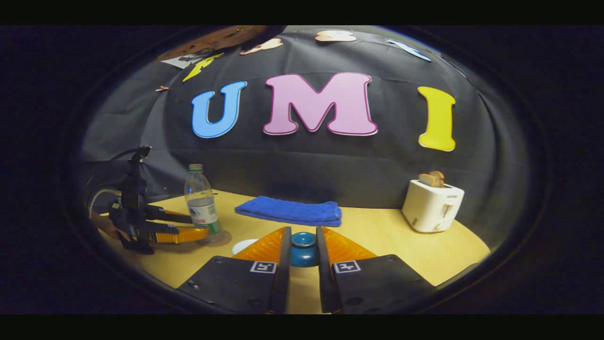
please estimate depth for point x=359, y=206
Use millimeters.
Approx. 554 mm.
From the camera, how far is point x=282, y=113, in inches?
Approx. 19.5 in.
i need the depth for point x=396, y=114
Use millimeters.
Approx. 411 mm.
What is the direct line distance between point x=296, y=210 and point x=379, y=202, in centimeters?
Approx. 32.1 cm.
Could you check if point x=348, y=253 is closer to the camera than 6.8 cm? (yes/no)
No.
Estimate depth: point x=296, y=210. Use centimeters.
Approx. 51.2 cm.
